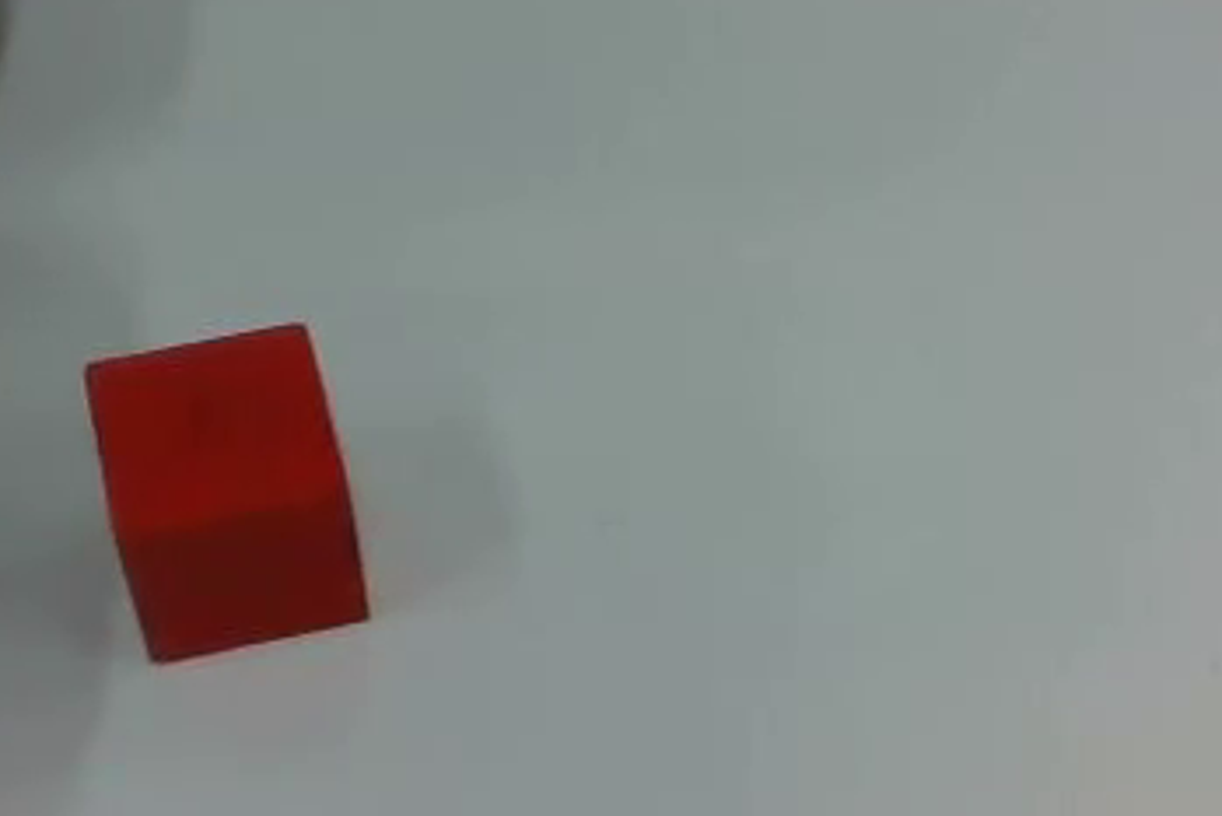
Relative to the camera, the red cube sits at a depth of 43 cm.
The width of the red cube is 5 cm.
